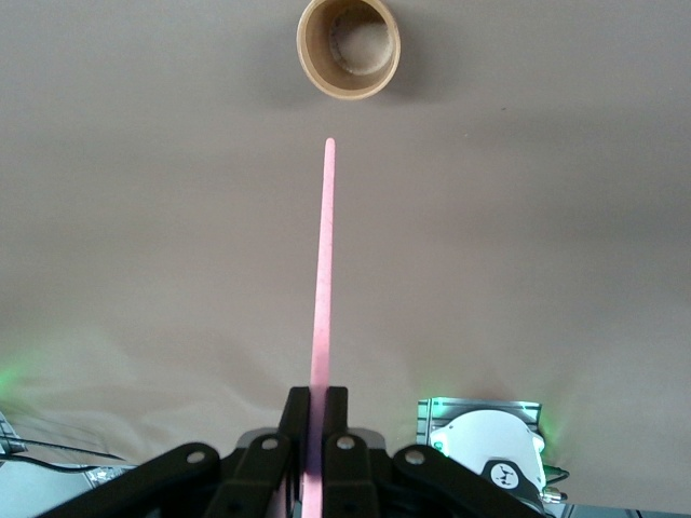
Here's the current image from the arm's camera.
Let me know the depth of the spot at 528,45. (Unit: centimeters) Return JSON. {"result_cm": 42.2}
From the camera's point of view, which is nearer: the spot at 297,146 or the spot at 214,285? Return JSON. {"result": "spot at 297,146"}
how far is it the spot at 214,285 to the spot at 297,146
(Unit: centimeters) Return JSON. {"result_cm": 25.0}
